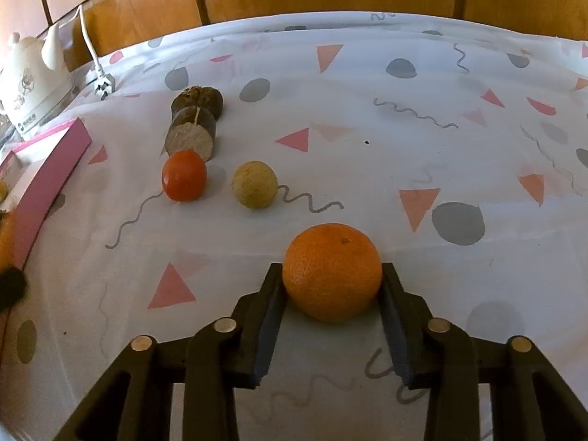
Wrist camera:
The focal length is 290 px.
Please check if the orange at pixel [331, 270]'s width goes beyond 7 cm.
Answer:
no
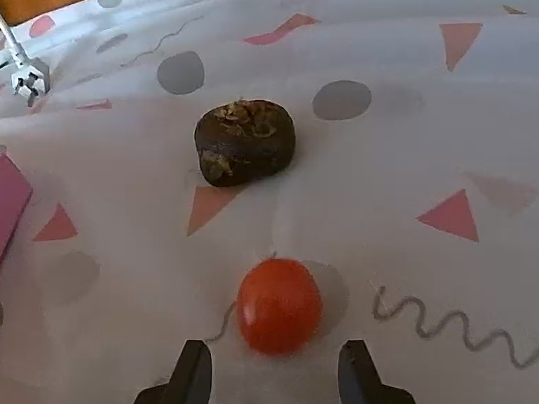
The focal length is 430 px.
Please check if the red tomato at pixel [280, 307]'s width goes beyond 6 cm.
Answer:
no
